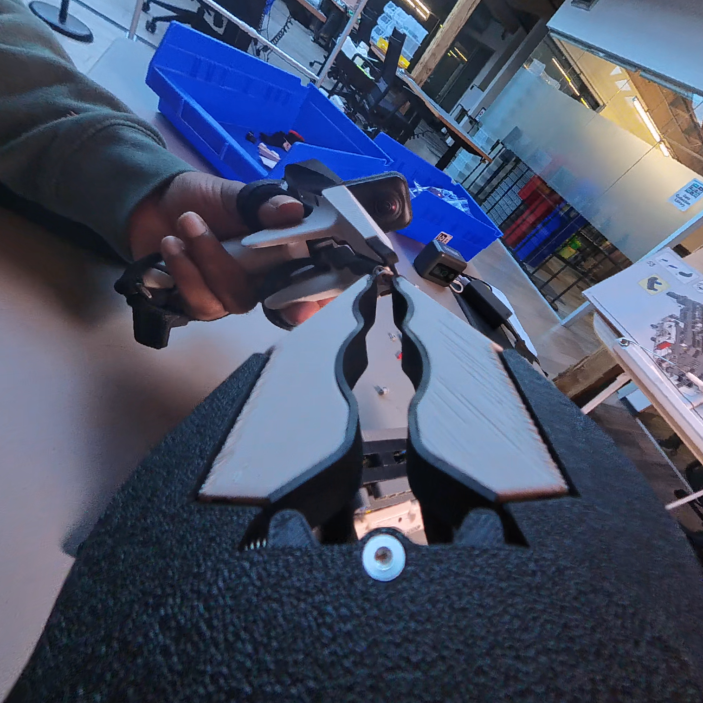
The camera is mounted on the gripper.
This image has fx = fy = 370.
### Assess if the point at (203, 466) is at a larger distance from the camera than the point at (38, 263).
Nope

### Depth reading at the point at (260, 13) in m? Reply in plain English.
The z-distance from the camera to the point at (260, 13) is 2.368 m.

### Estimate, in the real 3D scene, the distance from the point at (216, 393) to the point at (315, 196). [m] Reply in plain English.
Measured point to point, the point at (216, 393) and the point at (315, 196) are 0.139 m apart.

